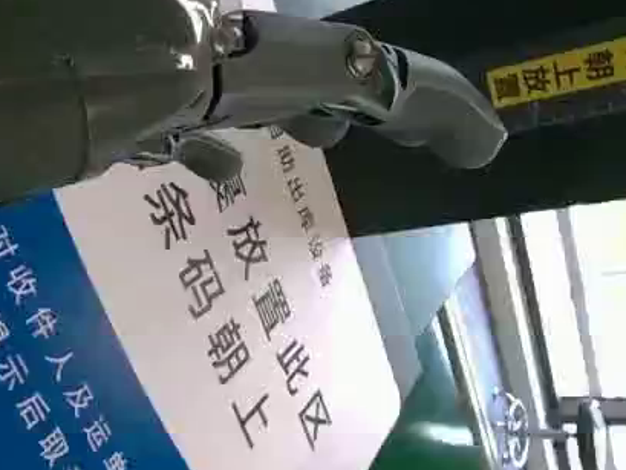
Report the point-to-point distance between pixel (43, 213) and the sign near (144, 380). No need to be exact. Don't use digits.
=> Nine centimetres
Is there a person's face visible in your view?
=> No, there isn't.
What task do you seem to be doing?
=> Possibly scanning a parcel at a pickup station, though no parcel is clearly visible.
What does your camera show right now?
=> Dark gray robotic fingers reach across a white and blue sign with Chinese text, next to a black surface with a yellow label and a bright window area in the background.
